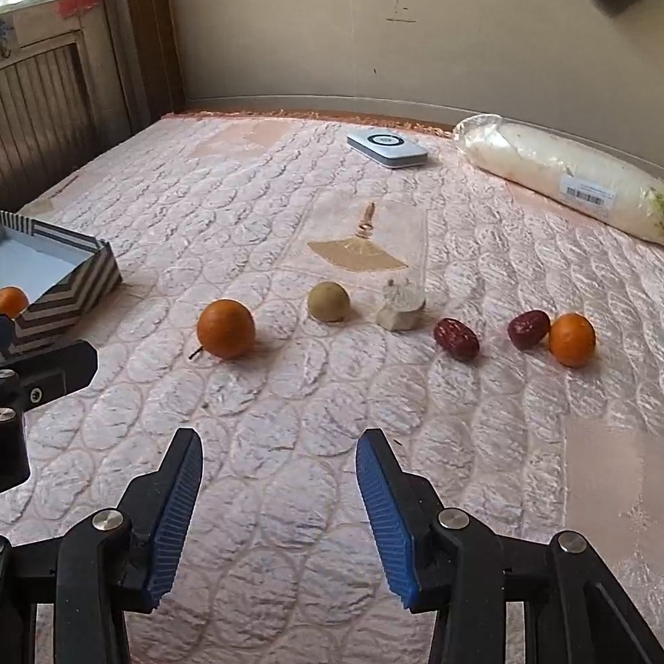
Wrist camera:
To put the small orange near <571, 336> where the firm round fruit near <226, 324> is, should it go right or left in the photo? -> left
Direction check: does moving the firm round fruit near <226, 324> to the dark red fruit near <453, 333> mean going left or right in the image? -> right
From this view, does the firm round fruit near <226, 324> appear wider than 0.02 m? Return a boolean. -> true
